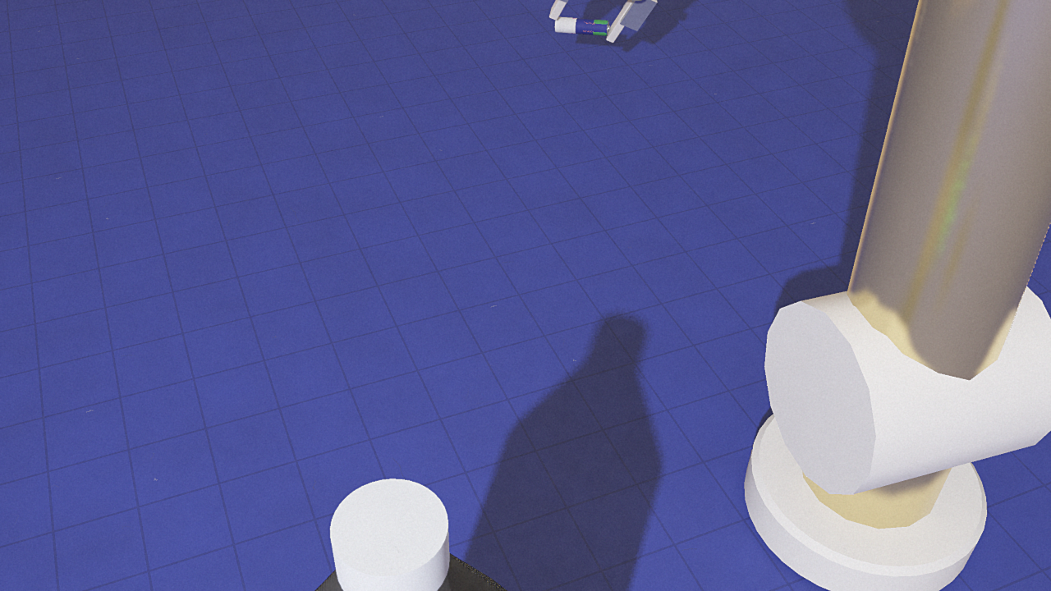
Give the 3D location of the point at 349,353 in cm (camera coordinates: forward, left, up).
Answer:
(74.5, 13.0, -4.3)

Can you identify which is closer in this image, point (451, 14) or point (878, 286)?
point (878, 286)

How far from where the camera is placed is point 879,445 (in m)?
0.510

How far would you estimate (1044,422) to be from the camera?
1.783ft

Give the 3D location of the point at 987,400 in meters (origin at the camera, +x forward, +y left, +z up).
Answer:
(0.523, -0.239, -0.055)

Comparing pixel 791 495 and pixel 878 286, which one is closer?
pixel 878 286

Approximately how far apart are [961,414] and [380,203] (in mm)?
525

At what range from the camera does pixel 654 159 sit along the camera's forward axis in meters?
0.947

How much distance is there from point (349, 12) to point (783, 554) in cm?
81.0

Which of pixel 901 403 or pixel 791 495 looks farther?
pixel 791 495

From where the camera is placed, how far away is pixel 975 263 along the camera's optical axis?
1.551 ft

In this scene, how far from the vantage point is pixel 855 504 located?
1.938 feet

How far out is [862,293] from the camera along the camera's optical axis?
1.724 ft

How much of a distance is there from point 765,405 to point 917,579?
0.168 m

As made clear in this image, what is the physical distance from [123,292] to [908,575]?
595 millimetres

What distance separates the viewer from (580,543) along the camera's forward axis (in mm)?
625

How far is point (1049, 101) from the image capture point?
42.3cm
